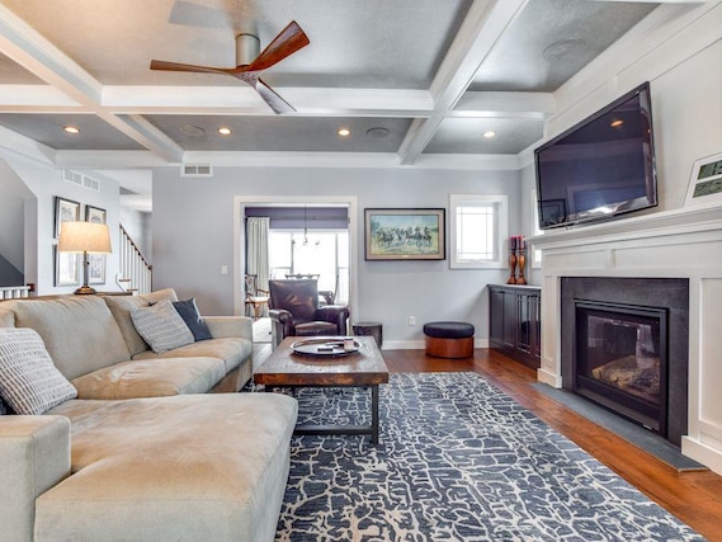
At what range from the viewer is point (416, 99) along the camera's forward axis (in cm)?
353

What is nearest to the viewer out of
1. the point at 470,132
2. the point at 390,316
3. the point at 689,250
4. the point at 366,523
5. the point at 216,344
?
the point at 366,523

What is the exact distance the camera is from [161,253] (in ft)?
17.2

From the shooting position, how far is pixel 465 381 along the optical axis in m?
3.75

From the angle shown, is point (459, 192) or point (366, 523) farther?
point (459, 192)

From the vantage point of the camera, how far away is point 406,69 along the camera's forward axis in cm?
315

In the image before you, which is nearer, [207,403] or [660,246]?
[207,403]

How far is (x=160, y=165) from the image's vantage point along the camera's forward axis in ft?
17.1

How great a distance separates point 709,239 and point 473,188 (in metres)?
3.55

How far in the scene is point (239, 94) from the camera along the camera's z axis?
3452mm

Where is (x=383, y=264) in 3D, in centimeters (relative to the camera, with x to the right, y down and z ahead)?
(31, -9, 543)

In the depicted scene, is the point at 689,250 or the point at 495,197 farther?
the point at 495,197

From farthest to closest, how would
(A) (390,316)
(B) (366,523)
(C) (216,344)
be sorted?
(A) (390,316) → (C) (216,344) → (B) (366,523)

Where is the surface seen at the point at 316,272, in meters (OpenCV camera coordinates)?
(-1.07, 0.03, 9.58)

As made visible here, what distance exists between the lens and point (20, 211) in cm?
520

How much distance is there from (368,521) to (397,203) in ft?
14.0

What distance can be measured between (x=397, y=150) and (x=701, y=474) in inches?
167

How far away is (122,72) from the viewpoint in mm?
3157

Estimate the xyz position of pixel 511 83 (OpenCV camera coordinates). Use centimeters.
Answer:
(128, -159, 343)

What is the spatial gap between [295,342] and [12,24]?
9.24 feet

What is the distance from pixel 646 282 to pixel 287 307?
12.2ft

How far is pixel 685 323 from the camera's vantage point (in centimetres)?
229

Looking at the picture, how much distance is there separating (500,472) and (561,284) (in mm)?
2062
